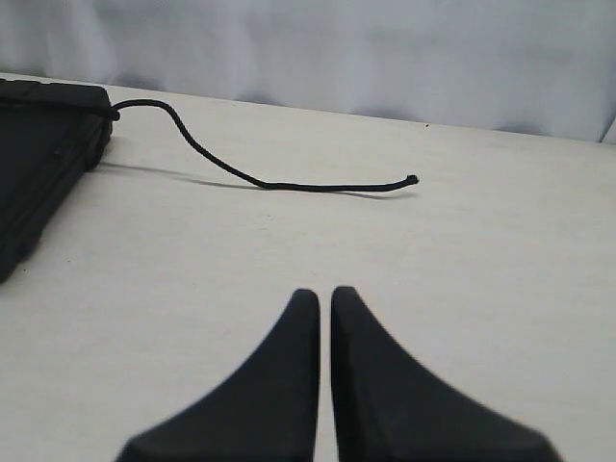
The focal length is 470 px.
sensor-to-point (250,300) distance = 372 millimeters
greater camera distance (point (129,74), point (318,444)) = point (129,74)
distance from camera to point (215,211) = 468 millimeters
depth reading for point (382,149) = 620 millimeters
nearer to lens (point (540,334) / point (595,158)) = point (540,334)
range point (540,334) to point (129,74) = 640 millimeters
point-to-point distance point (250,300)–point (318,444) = 123 millimeters
